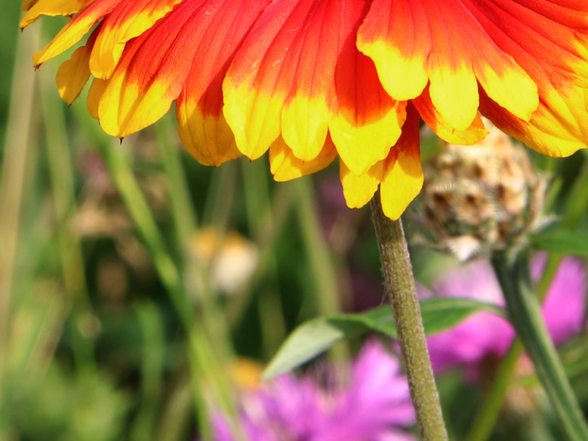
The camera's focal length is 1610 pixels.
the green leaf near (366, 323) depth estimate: 182 millimeters
